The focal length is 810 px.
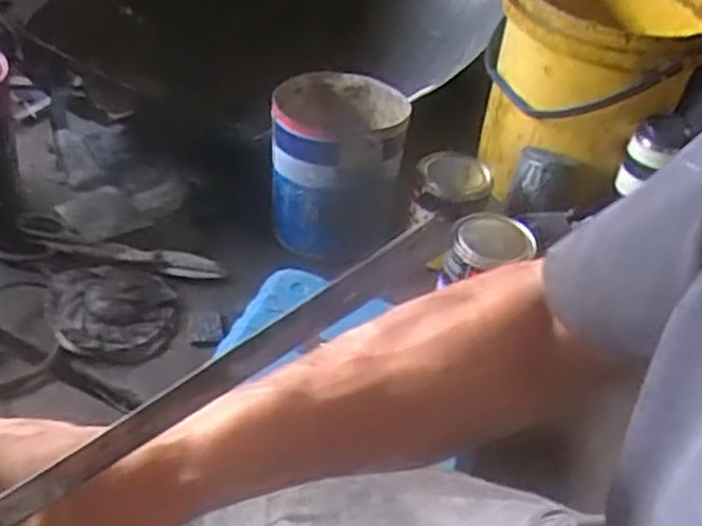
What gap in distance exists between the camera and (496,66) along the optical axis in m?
1.139

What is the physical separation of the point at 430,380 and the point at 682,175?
0.444ft

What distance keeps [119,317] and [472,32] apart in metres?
0.711

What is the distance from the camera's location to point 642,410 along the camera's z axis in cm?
36.7

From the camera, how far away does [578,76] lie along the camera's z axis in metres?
1.006

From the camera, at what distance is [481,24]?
49.96 inches

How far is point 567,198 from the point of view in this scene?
3.446ft

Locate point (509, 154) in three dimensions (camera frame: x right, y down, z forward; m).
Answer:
(0.222, -0.153, 1.150)

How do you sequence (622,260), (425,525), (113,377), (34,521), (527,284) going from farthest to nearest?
1. (113,377)
2. (425,525)
3. (527,284)
4. (622,260)
5. (34,521)

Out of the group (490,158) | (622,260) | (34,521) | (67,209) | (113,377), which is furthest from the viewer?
(490,158)

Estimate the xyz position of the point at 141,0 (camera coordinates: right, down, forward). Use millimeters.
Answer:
(-309, -386, 1176)

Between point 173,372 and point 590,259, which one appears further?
point 173,372

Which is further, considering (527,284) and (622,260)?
(527,284)

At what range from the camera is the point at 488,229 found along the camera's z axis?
0.965 metres

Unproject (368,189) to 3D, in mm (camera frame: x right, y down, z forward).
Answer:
(22, -92, 1009)

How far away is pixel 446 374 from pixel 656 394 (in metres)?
0.089

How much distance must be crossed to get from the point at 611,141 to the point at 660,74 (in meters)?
0.116

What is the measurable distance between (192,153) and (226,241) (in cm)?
14.4

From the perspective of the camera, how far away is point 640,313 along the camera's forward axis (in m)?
0.344

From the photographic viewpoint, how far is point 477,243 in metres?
0.935

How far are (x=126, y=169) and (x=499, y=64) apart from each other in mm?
536

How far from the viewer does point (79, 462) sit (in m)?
0.242

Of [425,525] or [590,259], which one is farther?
[425,525]
